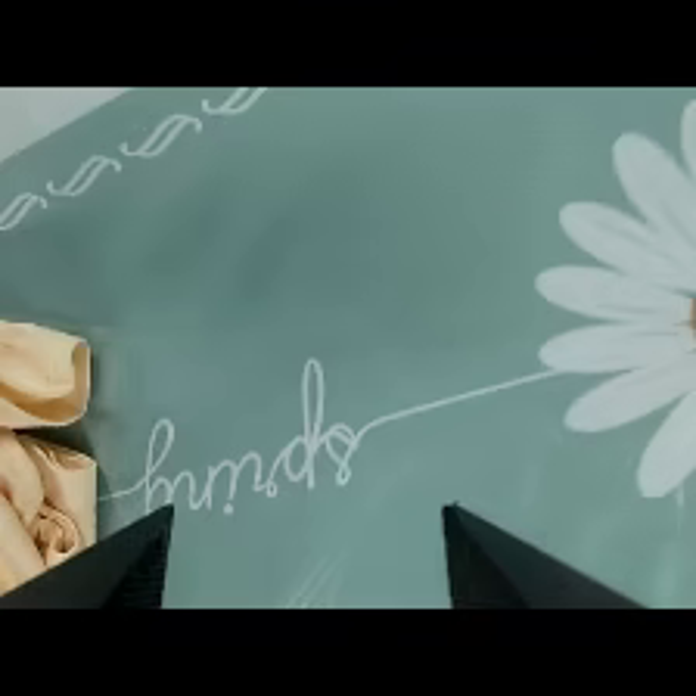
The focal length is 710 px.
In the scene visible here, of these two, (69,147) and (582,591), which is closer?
(582,591)

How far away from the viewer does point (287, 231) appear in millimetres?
242

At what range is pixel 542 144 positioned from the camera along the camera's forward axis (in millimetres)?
206

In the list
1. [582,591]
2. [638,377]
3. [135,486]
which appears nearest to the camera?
[582,591]

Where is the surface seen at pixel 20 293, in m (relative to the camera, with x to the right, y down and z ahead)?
(-0.114, -0.038, 0.289)

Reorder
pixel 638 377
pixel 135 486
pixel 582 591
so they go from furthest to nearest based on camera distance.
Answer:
pixel 135 486
pixel 638 377
pixel 582 591

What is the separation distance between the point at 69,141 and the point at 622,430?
0.215 m

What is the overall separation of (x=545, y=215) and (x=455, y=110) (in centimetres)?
4.1

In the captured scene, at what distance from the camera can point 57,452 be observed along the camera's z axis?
0.300 meters

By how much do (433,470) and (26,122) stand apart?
0.199m

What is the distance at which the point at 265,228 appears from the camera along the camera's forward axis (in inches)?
9.63

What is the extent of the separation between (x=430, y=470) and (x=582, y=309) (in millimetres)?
72

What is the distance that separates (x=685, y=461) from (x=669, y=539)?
0.085 ft

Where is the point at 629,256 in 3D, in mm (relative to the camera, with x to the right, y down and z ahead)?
(93, -37, 204)

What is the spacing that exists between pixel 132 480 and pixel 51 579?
150 millimetres

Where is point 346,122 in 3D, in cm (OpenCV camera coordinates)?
(1.4, -8.4, 22.5)

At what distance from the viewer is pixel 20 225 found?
0.280 m

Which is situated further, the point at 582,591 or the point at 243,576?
the point at 243,576

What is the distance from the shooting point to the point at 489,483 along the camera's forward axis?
0.236 meters

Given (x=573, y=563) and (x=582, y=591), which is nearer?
(x=582, y=591)

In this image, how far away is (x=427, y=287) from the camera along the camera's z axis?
8.96 inches

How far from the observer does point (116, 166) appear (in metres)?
0.258

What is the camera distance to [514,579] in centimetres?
14.8
